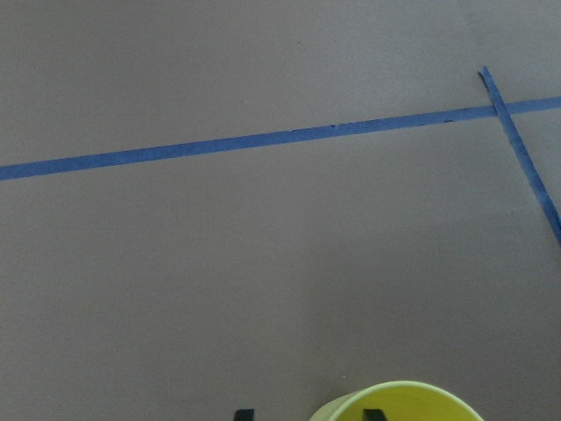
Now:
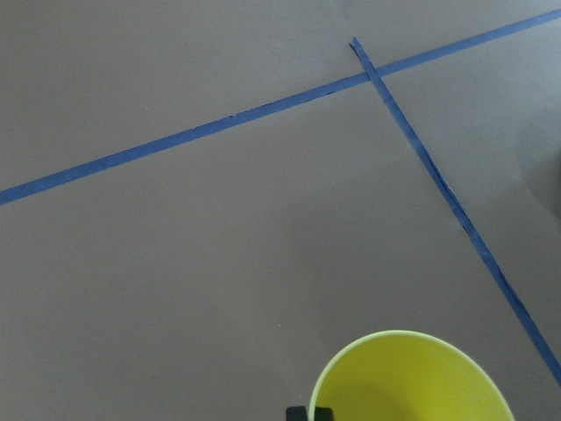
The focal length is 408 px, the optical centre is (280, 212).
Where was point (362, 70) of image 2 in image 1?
[489, 103]
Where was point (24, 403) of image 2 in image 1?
[46, 390]
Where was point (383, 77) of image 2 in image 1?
[512, 115]
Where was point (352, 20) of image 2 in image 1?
[485, 48]
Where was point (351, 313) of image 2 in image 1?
[434, 382]
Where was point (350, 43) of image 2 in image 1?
[479, 72]
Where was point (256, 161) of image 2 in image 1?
[351, 179]
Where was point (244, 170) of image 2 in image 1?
[336, 186]
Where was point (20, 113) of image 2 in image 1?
[118, 82]
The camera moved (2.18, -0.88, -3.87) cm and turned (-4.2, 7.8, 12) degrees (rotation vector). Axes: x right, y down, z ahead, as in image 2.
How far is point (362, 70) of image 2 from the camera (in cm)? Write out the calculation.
Same point in image 1: (489, 103)
Lens distortion: small
With the camera's turn undone = (489, 103) rotated by (4.2, -7.8, -12) degrees = (399, 43)
Shift in x = 399 - 362 = 37 px
Pixels from centre = 399 - 280 = 119 px
Depth = (focal length * move right - pixels from centre * move ahead) / shift = (408 * 2.18 - 119 * (-3.87)) / 37 = (889.44 - (-460.53)) / 37 = 1349.97 / 37 = 36.5 cm
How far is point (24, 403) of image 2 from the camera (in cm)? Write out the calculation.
Same point in image 1: (46, 390)
Lens distortion: small
With the camera's turn undone = (46, 390) rotated by (4.2, -7.8, -12) degrees = (19, 421)
Shift in y = 421 - 403 = 18 px
Pixels from centre = 421 - 212 = 209 px
Depth = (focal length * move down - pixels from centre * move ahead) / shift = (408 * (-0.88) - 209 * (-3.87)) / 18 = (-359.04 - (-808.83)) / 18 = 449.79 / 18 = 25.0 cm
